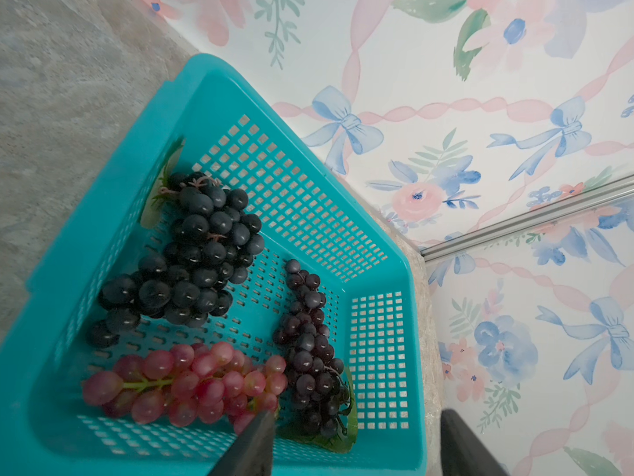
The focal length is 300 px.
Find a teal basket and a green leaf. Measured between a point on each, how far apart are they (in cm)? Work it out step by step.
Teal basket: pixel (49, 452), depth ≈ 10.1 cm
Green leaf: pixel (433, 3), depth ≈ 35.6 cm
Gap across the image ≈ 39.8 cm
Depth gap = 35.6 − 10.1 = 25.5 cm
Total distance = √(gap across the image² + depth gap²) = √(39.8² + 25.5²) = 47.3 cm
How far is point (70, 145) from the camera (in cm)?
22.1
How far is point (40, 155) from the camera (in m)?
0.205
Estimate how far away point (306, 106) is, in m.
0.454
